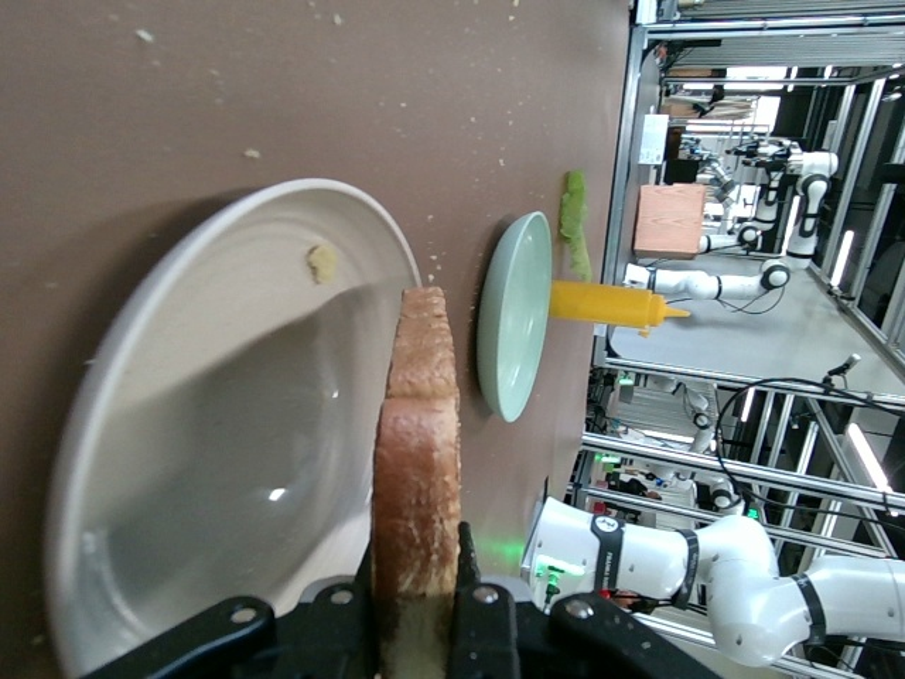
Looking at the gripper, is the plate at (183, 425) off to its left or its right? -> left
I need the distance from the fingertips to the slice at (420, 425). -> 6.0 centimetres
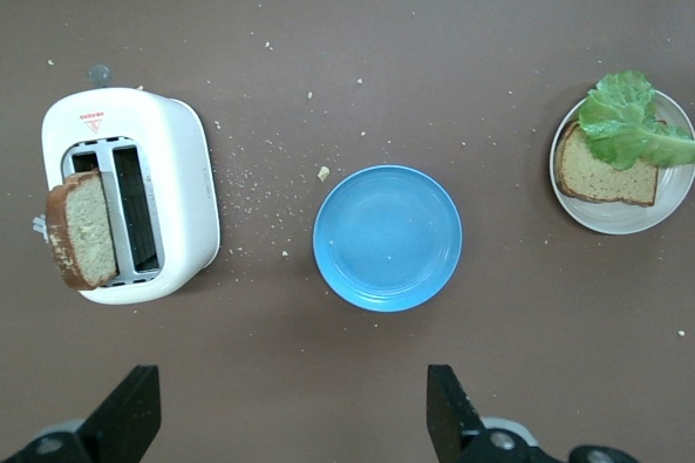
Looking at the gripper, is the white toaster at (175, 185) off to its left or its right? -> left
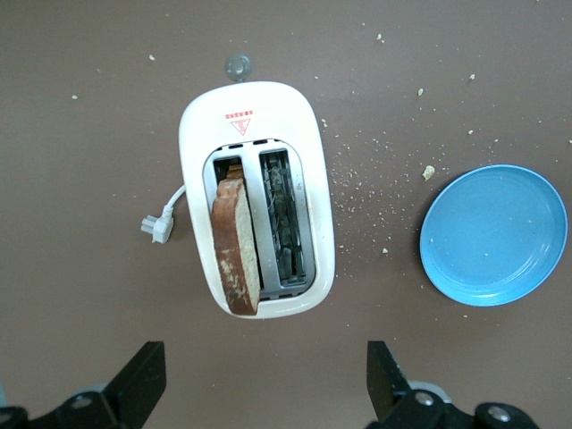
Looking at the gripper, is the white toaster at (256, 197) off to its left or its right? -> left
